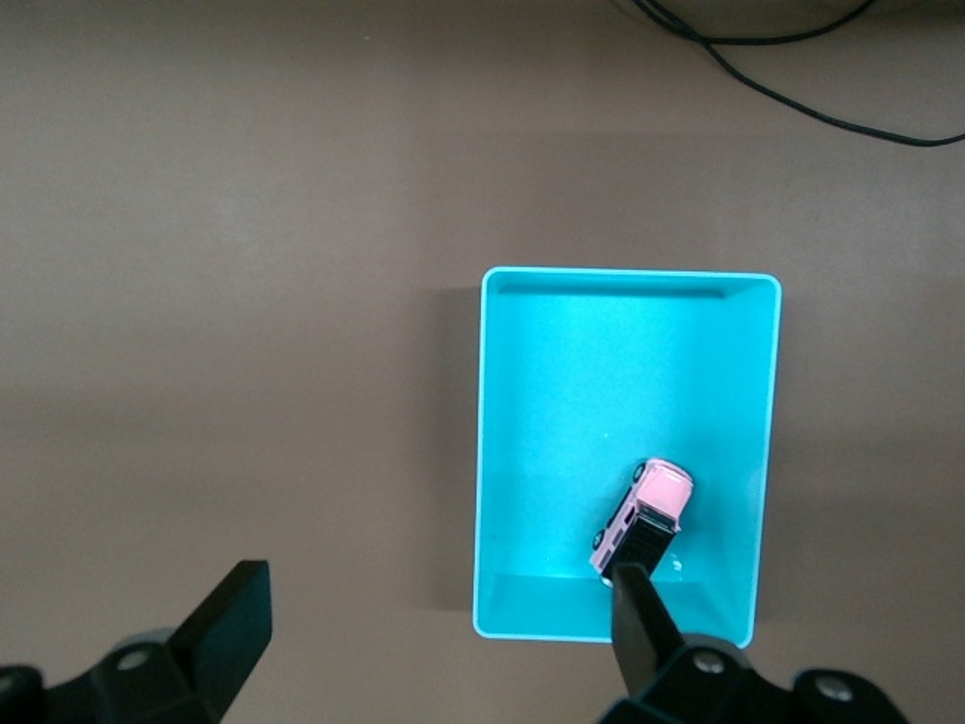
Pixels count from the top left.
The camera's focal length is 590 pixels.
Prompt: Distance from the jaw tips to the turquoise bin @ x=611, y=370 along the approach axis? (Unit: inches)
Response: It's 16.3 in.

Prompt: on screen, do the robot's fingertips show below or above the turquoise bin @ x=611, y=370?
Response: In the photo, the robot's fingertips are below the turquoise bin @ x=611, y=370.

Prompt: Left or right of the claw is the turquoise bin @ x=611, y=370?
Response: Right, that's it.

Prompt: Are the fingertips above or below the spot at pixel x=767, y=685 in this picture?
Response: In the picture, the fingertips are above the spot at pixel x=767, y=685.

